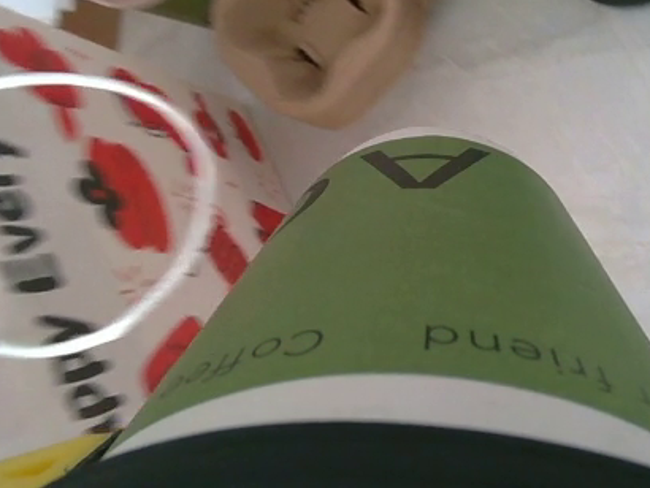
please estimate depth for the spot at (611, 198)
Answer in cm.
36.0
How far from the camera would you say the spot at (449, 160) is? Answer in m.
0.114
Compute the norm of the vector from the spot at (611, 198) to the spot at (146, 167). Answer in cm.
26.2
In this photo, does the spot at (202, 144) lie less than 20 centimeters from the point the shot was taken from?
No.
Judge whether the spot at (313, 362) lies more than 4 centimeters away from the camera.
Yes.
